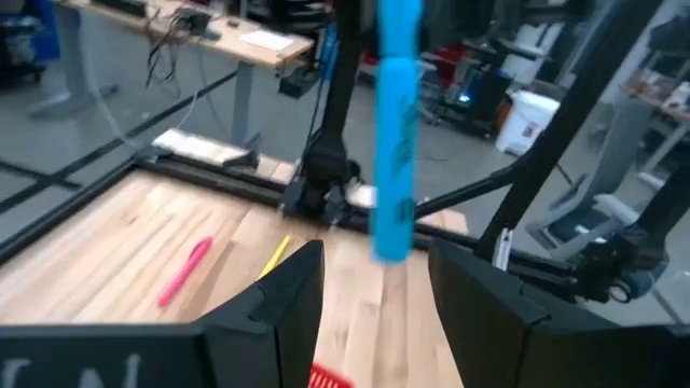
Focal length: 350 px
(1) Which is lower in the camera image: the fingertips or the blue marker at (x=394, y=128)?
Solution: the fingertips
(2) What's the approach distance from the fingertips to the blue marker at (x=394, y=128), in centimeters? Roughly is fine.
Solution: 5
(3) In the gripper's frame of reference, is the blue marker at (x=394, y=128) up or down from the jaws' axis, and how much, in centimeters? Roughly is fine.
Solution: up by 3
